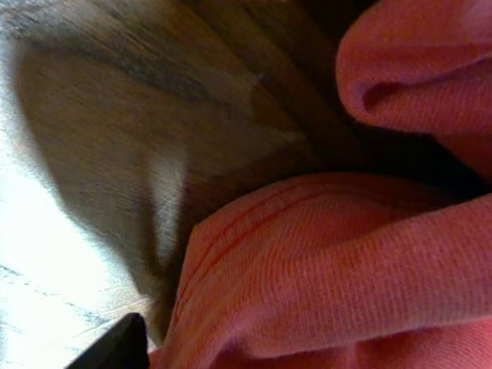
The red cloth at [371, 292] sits 5.0 centimetres from the gripper's fingertips.
